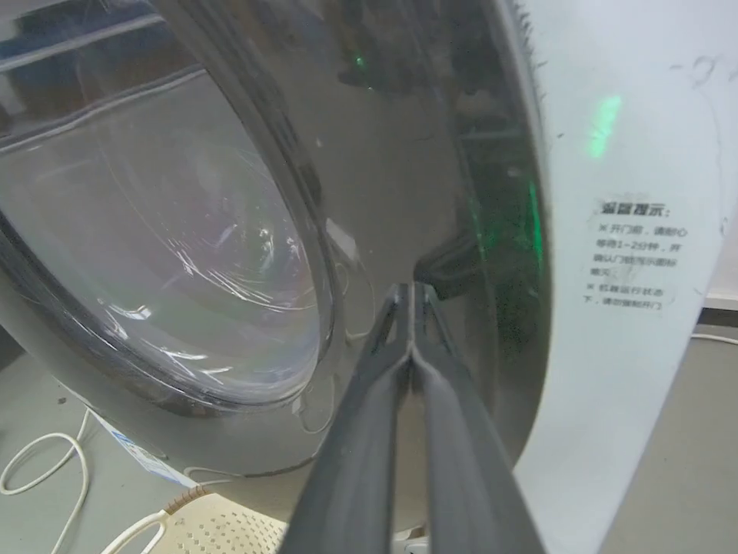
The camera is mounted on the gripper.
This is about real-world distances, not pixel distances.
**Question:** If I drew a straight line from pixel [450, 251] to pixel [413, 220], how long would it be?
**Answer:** 0.6 inches

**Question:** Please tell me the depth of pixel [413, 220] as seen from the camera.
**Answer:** 5.0 inches

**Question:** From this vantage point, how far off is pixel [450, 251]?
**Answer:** 5.0 inches

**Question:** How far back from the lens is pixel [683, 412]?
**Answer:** 21.4 inches

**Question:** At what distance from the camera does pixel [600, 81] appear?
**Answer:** 4.3 inches

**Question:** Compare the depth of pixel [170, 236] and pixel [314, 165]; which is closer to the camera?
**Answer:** Pixel [314, 165]

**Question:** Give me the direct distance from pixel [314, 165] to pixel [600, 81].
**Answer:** 3.8 inches

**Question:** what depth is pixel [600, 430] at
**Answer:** 7.5 inches

